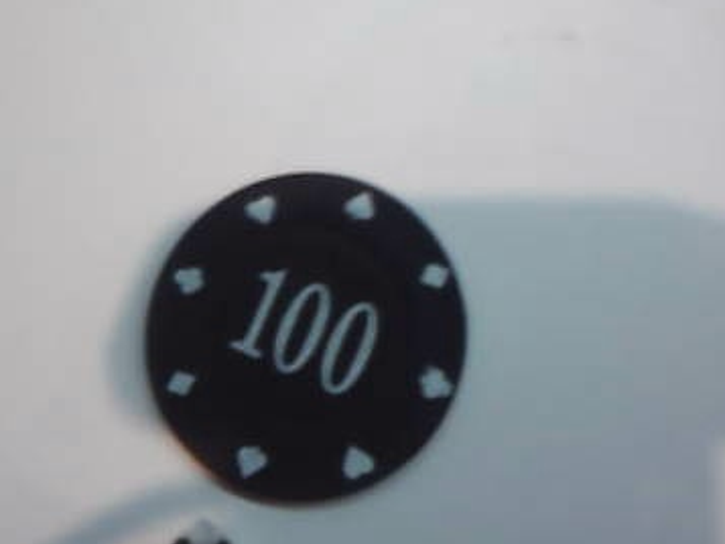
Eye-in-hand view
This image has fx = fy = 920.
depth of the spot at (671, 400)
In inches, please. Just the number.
4.2
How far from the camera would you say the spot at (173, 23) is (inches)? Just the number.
4.8
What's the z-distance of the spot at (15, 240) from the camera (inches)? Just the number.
4.6
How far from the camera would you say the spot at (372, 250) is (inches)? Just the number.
4.4
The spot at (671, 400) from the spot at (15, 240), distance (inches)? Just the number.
3.2
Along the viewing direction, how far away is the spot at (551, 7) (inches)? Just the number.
4.5
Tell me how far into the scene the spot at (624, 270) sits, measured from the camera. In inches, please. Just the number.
4.3
